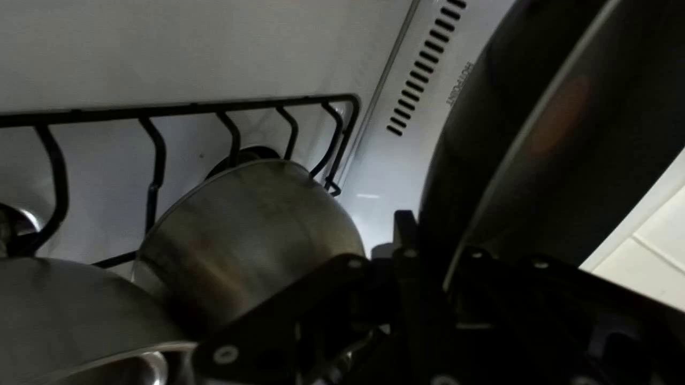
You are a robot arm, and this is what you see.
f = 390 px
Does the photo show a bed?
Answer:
no
Locate a bowl with one point. Not visible? Then just say none.
Answer:
(69, 315)
Compare the surface at (402, 198) with the surface at (299, 43): which one is closer to the camera?
Answer:
surface at (299, 43)
Camera-to-surface at (187, 268) range? [cm] Just the number.
Answer:
27.5
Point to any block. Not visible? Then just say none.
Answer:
none
